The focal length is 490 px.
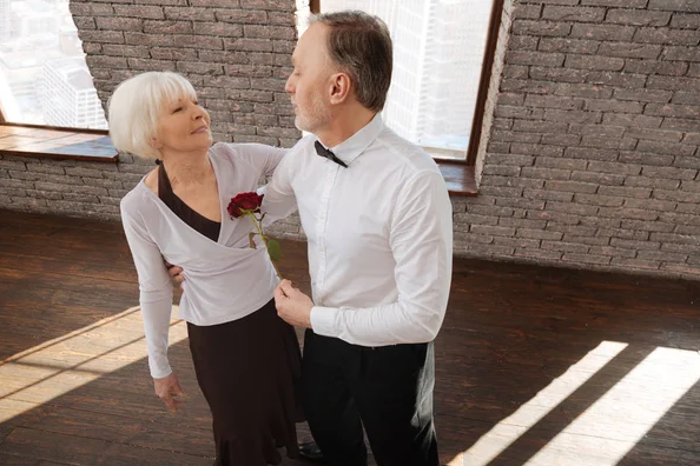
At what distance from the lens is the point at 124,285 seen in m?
3.02

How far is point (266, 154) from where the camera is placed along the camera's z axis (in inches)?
64.9

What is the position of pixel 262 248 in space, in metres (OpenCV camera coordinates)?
(-0.29, 0.05, 1.64)

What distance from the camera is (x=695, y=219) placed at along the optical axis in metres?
2.91

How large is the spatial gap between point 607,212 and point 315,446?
7.11 feet

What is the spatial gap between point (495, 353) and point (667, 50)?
1.72 meters

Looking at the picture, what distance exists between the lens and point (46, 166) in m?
3.45

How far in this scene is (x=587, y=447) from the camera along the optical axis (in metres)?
2.12

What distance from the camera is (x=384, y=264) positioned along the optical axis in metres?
1.32

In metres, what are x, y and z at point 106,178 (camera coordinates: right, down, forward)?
(-1.68, -0.38, 3.42)

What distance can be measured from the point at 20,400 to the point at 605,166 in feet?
10.7

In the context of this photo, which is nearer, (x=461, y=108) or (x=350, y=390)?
(x=350, y=390)

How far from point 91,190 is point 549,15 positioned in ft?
10.2

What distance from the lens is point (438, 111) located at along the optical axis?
120 inches

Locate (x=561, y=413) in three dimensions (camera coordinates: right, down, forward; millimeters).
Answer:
(971, 830, 2261)

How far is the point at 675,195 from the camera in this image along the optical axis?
2847mm

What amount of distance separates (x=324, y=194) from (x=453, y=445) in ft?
4.64

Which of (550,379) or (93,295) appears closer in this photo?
(550,379)

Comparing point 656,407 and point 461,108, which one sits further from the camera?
point 461,108

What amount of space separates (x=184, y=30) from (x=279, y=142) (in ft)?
2.65

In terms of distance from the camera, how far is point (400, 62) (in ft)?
9.70

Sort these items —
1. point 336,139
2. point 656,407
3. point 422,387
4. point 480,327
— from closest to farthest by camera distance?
point 336,139 → point 422,387 → point 656,407 → point 480,327

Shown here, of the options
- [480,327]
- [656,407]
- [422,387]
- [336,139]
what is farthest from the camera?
[480,327]
